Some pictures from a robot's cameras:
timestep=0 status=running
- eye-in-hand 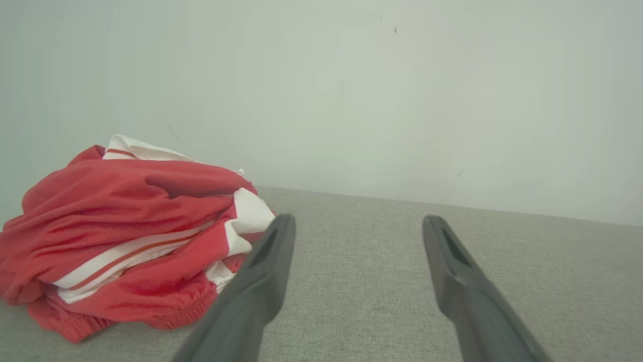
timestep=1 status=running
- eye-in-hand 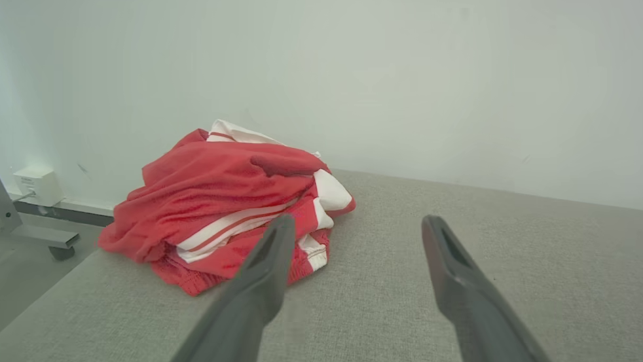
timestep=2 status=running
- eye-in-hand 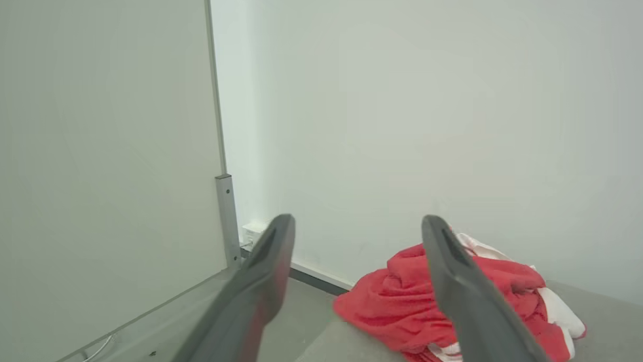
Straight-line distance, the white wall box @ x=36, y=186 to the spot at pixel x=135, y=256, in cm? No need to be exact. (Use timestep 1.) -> 78
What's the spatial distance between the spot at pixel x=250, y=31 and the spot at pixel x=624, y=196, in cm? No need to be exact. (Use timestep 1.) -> 82
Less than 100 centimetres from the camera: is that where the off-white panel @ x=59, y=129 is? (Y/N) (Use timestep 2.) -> Y
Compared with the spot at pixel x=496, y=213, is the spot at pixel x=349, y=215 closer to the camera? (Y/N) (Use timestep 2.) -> N
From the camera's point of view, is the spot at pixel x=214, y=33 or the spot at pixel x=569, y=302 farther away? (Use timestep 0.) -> spot at pixel x=214, y=33
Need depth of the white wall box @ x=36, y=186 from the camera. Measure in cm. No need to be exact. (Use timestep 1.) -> 84
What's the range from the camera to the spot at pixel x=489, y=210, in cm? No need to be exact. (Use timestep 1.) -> 40
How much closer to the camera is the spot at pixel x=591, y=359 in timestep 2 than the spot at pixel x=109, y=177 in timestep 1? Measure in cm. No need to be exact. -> 54
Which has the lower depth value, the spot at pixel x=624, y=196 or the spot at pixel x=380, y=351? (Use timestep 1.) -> spot at pixel x=380, y=351
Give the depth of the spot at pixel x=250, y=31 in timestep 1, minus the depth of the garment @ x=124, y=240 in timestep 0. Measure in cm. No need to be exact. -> 38
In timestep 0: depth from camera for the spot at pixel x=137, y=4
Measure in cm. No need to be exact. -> 58
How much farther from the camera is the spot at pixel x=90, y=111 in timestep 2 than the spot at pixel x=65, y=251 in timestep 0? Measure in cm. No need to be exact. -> 42
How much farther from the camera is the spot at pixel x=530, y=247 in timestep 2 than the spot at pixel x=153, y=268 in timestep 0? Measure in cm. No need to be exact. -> 39
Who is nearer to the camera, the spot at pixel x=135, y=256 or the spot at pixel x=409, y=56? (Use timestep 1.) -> spot at pixel x=135, y=256
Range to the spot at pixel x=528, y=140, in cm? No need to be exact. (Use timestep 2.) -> 59
